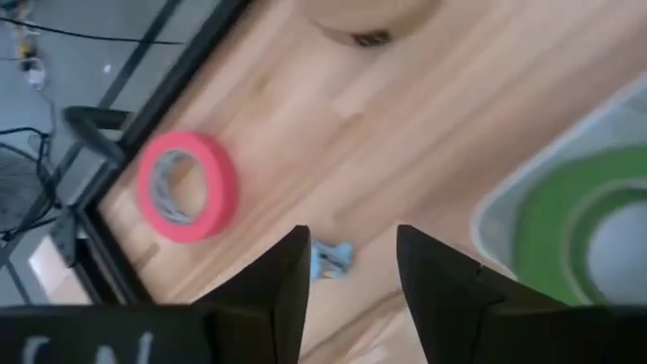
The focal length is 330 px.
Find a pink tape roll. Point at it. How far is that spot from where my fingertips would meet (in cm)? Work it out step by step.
Where the fingertips would meet: pixel (356, 242), depth: about 11.0 cm
Pink tape roll: pixel (185, 229), depth: about 34.4 cm
Ahead = object depth - fingertip depth = 34.4 - 11.0 = 23.4 cm
Right of the fingertips: about -15.8 cm
Down from the fingertips: about 2.7 cm
Distance = sqrt(ahead^2 + right^2 + down^2) = sqrt(23.4^2 + (-15.8)^2 + 2.7^2) = 28.4 cm
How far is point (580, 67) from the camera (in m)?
0.22
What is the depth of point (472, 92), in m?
0.25
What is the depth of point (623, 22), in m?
0.21
